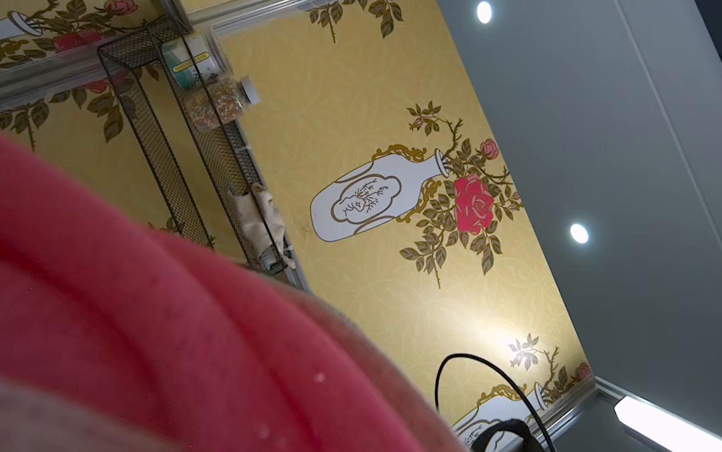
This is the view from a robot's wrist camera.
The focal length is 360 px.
Of the point at [572, 402] and the point at [248, 144], which lies nearer to the camera?
Answer:
the point at [248, 144]
Can you tell how far the point at [415, 279] is from the camera?
Answer:
809 millimetres
Estimate how far from the lens the point at [427, 33] is.
Answer:
829 millimetres
Find the distance between the point at [366, 174] and the camera.
Answer:
790 millimetres
how far away is the point at [353, 141] from the camera in this shot
Answer:
786 millimetres
What is the direct line distance between the point at [366, 174] and the point at [248, 144]?
Answer:
251 millimetres
I'd like to know the distance between the point at [572, 402] and the point at [351, 8].
Answer:
997 millimetres
What distance separates the point at [351, 8] from the camera?
Answer:
790 millimetres
